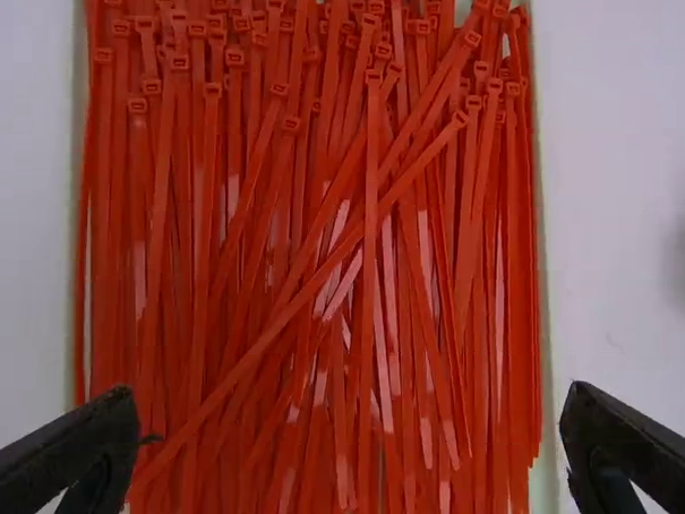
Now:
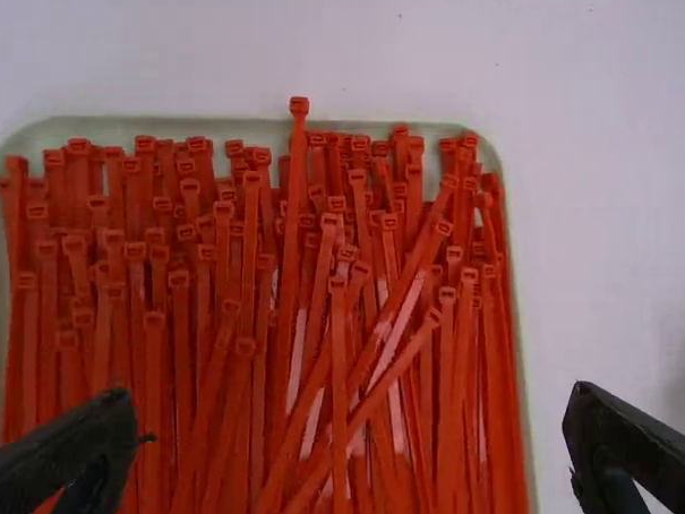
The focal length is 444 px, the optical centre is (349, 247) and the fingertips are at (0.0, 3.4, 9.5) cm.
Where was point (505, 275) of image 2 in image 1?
[529, 104]
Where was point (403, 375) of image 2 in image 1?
[430, 164]
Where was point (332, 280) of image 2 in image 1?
[369, 73]
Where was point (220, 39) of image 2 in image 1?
out of view
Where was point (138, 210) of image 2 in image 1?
[198, 7]
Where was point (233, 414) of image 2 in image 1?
[278, 183]
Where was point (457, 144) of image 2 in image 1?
out of view
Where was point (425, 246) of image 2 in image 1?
[455, 54]
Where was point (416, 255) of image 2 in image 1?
[446, 62]
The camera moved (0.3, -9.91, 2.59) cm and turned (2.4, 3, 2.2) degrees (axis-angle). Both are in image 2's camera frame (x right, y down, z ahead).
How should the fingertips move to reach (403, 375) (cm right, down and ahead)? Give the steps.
In image 1: (430, 164)
Lens distortion: small
Corrected for the turn = (430, 164) rotated by (-2.4, -3, -2.2) degrees = (403, 181)
Parallax in y = 181 - 375 = -194 px
Pixels from centre = 181 - 247 = -66 px
Depth = (focal length * move down - pixels from centre * move ahead) / parallax = (444 * (-9.91) - (-66) * 2.59) / (-194) = (-4400.04 - (-170.94)) / (-194) = -4229.1 / (-194) = 21.8 cm
Right of the camera = (x - centre x) * depth / focal length = (403 - 349) * 21.8 / 444 = 2.7 cm
Down from the camera = (y - centre y) * depth / focal length = (375 - 247) * 21.8 / 444 = 6.3 cm
From the fingertips = (right, down, depth) - fingertips = (2.7, 6.3, 21.8) - (0.0, 3.4, 9.5) = (2.7, 2.9, 12.3) cm
Would closing now pinch that exact spot? no
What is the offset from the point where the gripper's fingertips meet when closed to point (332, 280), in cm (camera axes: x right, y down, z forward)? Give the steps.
In image 1: (369, 73)
Lens distortion: small
Corrected for the turn = (369, 73) rotated by (-2.4, -3, -2.2) degrees = (339, 94)
Parallax in y = 94 - 280 = -186 px
Pixels from centre = 94 - 247 = -153 px
Depth = (focal length * move down - pixels from centre * move ahead) / parallax = (444 * (-9.91) - (-153) * 2.59) / (-186) = (-4400.04 - (-396.27)) / (-186) = -4003.77 / (-186) = 21.5 cm
Right of the camera = (x - centre x) * depth / focal length = (332 - 349) * 21.5 / 444 = -0.8 cm
Down from the camera = (y - centre y) * depth / focal length = (280 - 247) * 21.5 / 444 = 1.6 cm
From the fingertips = (right, down, depth) - fingertips = (-0.8, 1.6, 21.5) - (0.0, 3.4, 9.5) = (-0.8, -1.8, 12.0) cm
Would closing now pinch that exact spot? no
